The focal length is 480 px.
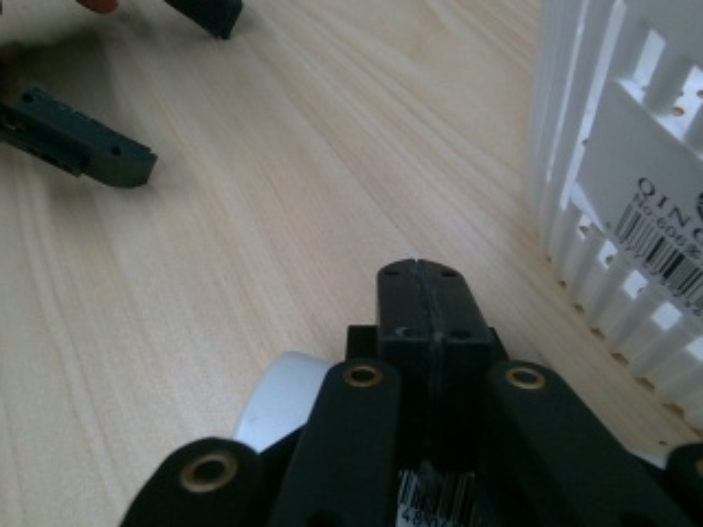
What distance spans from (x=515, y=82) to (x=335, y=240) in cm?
9.1

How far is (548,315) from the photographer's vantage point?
13.1 centimetres

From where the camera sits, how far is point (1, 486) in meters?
0.14

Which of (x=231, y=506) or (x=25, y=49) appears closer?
(x=231, y=506)

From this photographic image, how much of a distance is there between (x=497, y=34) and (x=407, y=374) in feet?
0.54

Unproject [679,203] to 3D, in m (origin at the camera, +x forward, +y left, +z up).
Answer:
(0.068, -0.049, 0.009)

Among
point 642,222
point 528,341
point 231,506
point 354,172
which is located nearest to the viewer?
point 231,506

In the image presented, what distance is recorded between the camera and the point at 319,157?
17.2 centimetres

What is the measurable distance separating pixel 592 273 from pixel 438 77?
0.11 meters

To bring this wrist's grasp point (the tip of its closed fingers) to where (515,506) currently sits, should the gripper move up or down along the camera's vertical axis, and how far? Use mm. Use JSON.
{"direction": "down", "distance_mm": 25}

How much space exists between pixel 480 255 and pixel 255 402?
0.262ft

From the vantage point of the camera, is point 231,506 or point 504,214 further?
point 504,214

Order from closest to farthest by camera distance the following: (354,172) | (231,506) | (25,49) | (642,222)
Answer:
(231,506) < (642,222) < (354,172) < (25,49)

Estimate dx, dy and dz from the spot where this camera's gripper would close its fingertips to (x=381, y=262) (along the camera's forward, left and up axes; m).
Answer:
(0.036, 0.004, 0.007)

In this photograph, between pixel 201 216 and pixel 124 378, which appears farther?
pixel 201 216

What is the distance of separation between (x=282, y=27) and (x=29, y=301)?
149 mm

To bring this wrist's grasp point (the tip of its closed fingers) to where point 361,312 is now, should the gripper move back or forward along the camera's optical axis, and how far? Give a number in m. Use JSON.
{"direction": "forward", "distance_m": 0.029}

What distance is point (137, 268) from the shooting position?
0.533 feet

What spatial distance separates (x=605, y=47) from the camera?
70 mm

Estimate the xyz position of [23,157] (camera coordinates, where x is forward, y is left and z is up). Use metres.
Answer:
(0.199, 0.134, 0.044)

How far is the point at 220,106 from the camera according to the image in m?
0.19

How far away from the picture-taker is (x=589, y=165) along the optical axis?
8.6cm

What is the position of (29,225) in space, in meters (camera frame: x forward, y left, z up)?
(0.180, 0.119, 0.014)

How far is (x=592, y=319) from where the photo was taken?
11.8 centimetres

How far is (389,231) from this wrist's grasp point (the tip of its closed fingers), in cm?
4.4

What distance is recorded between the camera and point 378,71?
0.19 m

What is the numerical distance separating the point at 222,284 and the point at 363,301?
0.152ft
